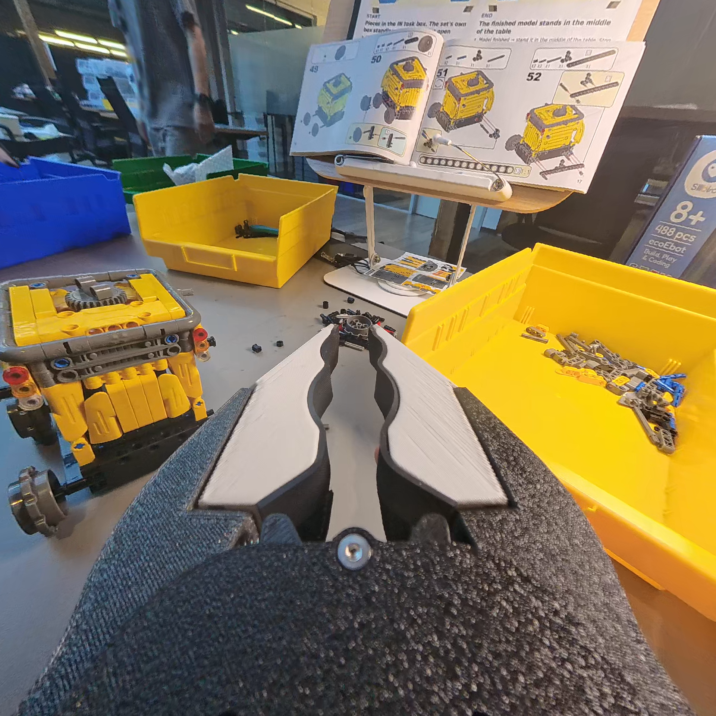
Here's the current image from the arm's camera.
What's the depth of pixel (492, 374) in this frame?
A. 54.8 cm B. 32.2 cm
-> B
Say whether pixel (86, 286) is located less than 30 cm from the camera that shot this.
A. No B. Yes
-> B
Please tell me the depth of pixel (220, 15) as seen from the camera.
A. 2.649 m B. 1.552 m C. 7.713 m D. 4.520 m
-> D
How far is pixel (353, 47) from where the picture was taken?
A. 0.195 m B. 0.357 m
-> B
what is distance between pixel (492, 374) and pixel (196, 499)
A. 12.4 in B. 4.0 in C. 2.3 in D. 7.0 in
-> A
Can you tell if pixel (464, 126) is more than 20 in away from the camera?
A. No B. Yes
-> A
